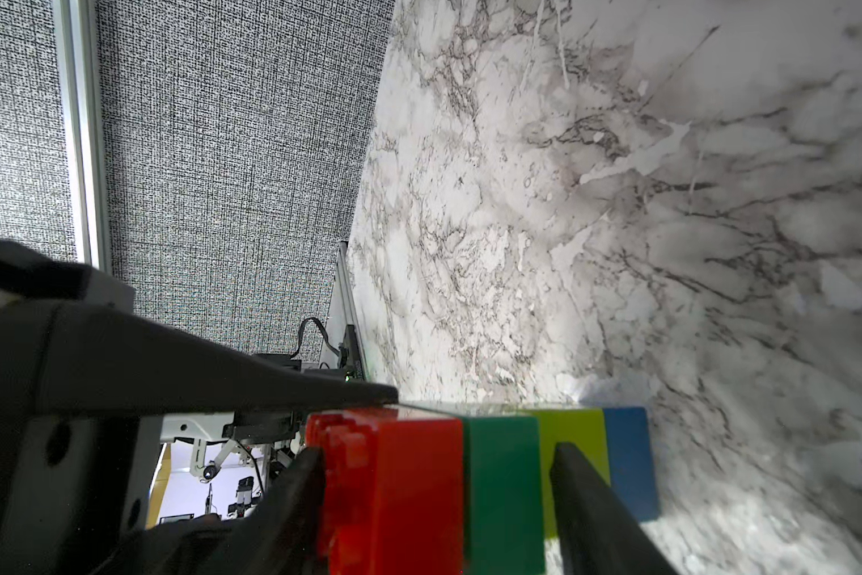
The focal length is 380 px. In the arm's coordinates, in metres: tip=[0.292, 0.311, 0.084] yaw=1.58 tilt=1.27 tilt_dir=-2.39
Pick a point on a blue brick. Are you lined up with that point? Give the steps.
Blue brick: pixel (628, 456)
Where the gripper would land if it went straight down: (608, 457)
Error right in the image: about 0.001 m
Error up in the image: about 0.000 m
Image right, in the arm's axes = (cos(yaw), sin(yaw)) = (cos(1.58), sin(1.58)) = (-0.009, 1.000)
Image up, in the arm's axes = (-sin(yaw), cos(yaw)) = (-1.000, -0.009)
Move = error right * image right + error up * image up = 0.001 * (-0.009, 1.000) + 0.000 * (-1.000, -0.009) = (0.000, 0.001) m
New position = tip + move = (0.292, 0.311) + (0.000, 0.001) = (0.292, 0.312) m
Length of the move = sqrt(0.000^2 + 0.001^2) = 0.001 m
Lined up (within 0.02 m)? 0.001 < 0.02, so yes
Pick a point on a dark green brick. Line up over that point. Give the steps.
Dark green brick: pixel (500, 491)
Where the gripper would land if it went straight down: (608, 457)
Error right in the image: about 0.015 m (measured parallel to the ground, though from here the point appears left of the landing spot)
Error up in the image: about -0.001 m
Image right, in the arm's axes = (cos(yaw), sin(yaw)) = (cos(1.58), sin(1.58)) = (-0.009, 1.000)
Image up, in the arm's axes = (-sin(yaw), cos(yaw)) = (-1.000, -0.009)
Move = error right * image right + error up * image up = 0.015 * (-0.009, 1.000) + (-0.001) * (-1.000, -0.009) = (0.001, 0.015) m
New position = tip + move = (0.292, 0.311) + (0.001, 0.015) = (0.293, 0.326) m
Length of the move = sqrt(0.001^2 + 0.015^2) = 0.015 m
Lined up already (within 0.02 m)? 0.015 < 0.02, so yes
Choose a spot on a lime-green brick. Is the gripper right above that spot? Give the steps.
Lime-green brick: pixel (577, 425)
Where the gripper would land if it went straight down: (608, 457)
Error right in the image: about 0.002 m
Error up in the image: about 0.009 m
Image right, in the arm's axes = (cos(yaw), sin(yaw)) = (cos(1.58), sin(1.58)) = (-0.009, 1.000)
Image up, in the arm's axes = (-sin(yaw), cos(yaw)) = (-1.000, -0.009)
Move = error right * image right + error up * image up = 0.002 * (-0.009, 1.000) + 0.009 * (-1.000, -0.009) = (-0.009, 0.002) m
New position = tip + move = (0.292, 0.311) + (-0.009, 0.002) = (0.283, 0.313) m
Length of the move = sqrt((-0.009)^2 + 0.002^2) = 0.009 m
Lined up (within 0.02 m)? 0.009 < 0.02, so yes
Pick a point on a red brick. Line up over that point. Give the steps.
Red brick: pixel (412, 491)
Where the gripper would land if it went straight down: (608, 457)
Error right in the image: about 0.014 m (measured parallel to the ground, though from here the point appears left of the landing spot)
Error up in the image: about 0.000 m
Image right, in the arm's axes = (cos(yaw), sin(yaw)) = (cos(1.58), sin(1.58)) = (-0.009, 1.000)
Image up, in the arm's axes = (-sin(yaw), cos(yaw)) = (-1.000, -0.009)
Move = error right * image right + error up * image up = 0.014 * (-0.009, 1.000) + 0.000 * (-1.000, -0.009) = (0.000, 0.014) m
New position = tip + move = (0.292, 0.311) + (0.000, 0.014) = (0.292, 0.325) m
Length of the move = sqrt(0.000^2 + 0.014^2) = 0.014 m
Lined up already (within 0.02 m)? 0.014 < 0.02, so yes
